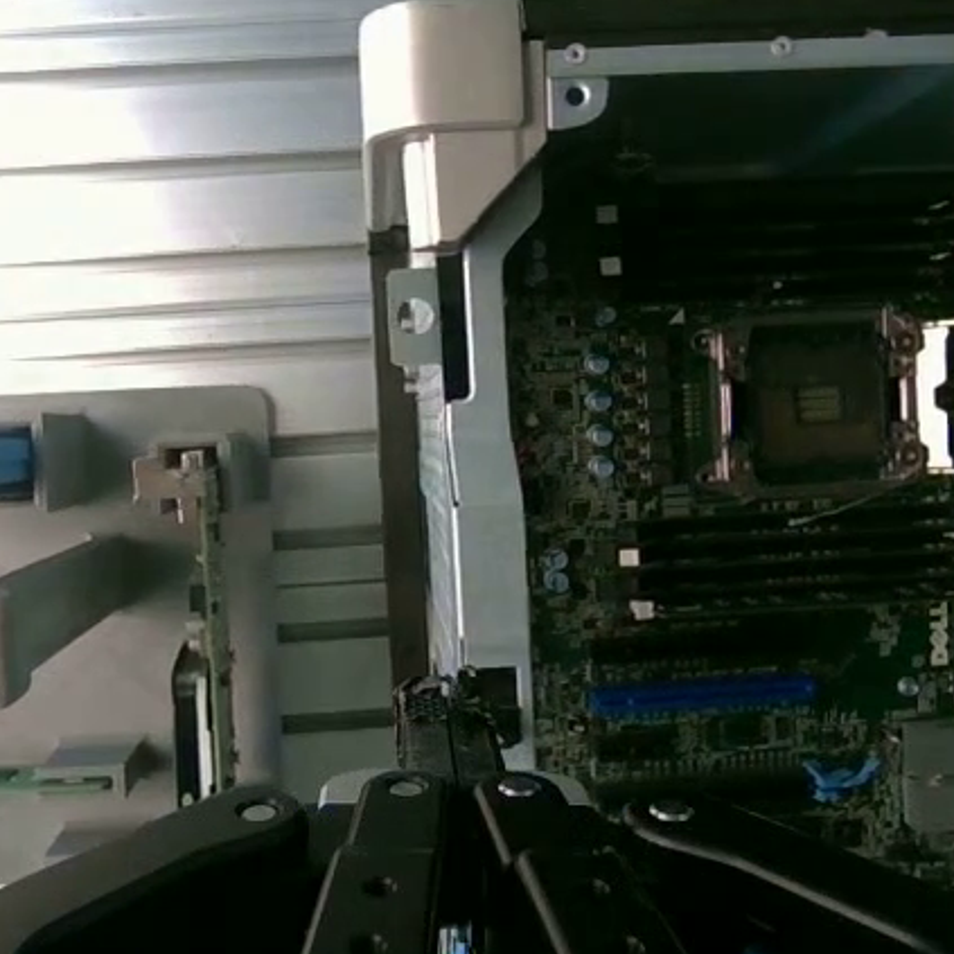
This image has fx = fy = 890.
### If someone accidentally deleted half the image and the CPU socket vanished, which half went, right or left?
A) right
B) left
A) right

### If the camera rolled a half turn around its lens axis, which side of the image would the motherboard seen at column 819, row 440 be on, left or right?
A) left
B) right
A) left

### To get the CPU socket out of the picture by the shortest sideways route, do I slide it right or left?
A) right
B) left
A) right

